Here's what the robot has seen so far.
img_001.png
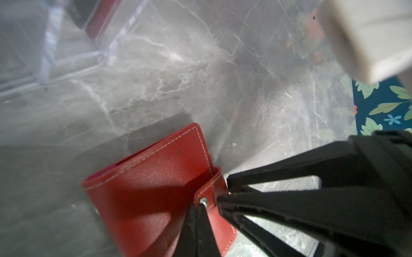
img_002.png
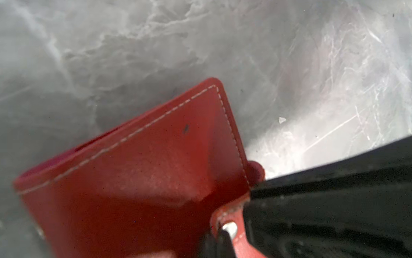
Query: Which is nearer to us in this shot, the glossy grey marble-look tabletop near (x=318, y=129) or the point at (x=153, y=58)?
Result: The point at (x=153, y=58).
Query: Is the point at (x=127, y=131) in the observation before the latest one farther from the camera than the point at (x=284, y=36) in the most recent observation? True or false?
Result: False.
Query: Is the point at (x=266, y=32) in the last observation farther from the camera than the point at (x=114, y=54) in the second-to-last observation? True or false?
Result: True.
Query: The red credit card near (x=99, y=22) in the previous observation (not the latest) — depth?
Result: 8.9 cm.
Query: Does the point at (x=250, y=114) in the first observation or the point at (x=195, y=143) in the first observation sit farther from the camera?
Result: The point at (x=250, y=114) in the first observation.
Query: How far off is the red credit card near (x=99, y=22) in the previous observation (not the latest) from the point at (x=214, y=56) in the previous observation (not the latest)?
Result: 9.0 cm.
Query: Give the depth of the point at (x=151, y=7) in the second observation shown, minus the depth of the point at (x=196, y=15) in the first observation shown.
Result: -2.6 cm.
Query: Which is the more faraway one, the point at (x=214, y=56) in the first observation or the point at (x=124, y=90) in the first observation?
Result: The point at (x=214, y=56) in the first observation.
